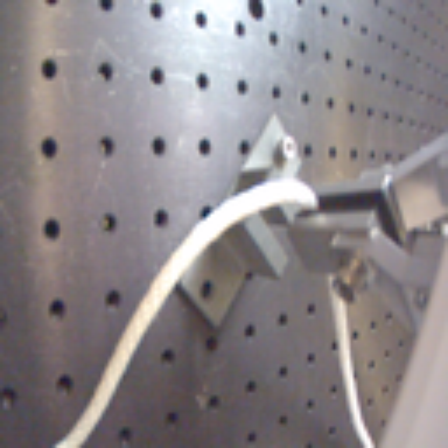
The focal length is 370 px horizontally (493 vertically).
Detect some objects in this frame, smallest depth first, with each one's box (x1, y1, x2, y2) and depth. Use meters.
1. perforated metal panel: [0, 0, 448, 448]; 0.146 m
2. metal mounting bracket: [178, 116, 301, 326]; 0.171 m

